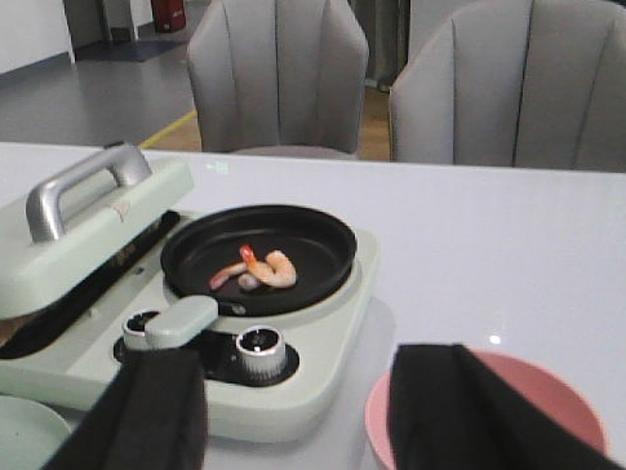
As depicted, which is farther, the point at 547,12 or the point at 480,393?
the point at 547,12

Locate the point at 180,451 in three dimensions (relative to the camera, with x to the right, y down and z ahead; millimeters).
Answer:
(-18, 29, 85)

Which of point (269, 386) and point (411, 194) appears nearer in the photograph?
point (269, 386)

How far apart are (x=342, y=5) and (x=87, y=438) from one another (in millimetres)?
1740

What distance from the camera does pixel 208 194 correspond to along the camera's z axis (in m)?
0.825

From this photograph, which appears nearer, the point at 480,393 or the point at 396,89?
the point at 480,393

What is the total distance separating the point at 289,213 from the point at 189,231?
95 mm

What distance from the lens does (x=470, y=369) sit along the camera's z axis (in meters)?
0.101

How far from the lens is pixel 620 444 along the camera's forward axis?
1.442ft

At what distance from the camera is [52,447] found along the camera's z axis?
1.430 ft

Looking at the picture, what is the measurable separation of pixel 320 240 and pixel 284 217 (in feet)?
0.142

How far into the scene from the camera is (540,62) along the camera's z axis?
124.7 cm

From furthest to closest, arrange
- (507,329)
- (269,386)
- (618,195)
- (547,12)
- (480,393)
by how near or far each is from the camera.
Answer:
(547,12)
(618,195)
(507,329)
(269,386)
(480,393)

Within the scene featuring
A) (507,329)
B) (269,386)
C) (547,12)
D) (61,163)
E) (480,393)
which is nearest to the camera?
(480,393)

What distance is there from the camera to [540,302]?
1.930 feet

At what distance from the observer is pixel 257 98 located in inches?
70.99

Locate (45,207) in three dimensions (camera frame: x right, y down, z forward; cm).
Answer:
(-18.7, -1.9, 43.7)

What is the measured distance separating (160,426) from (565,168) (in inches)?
50.13

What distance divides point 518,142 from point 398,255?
736 millimetres

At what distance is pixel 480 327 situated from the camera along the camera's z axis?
555mm

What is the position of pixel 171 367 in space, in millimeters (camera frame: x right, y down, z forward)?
(-23, 21, 103)

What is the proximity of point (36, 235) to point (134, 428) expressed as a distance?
0.393 metres

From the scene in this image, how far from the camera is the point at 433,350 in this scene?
0.112 meters
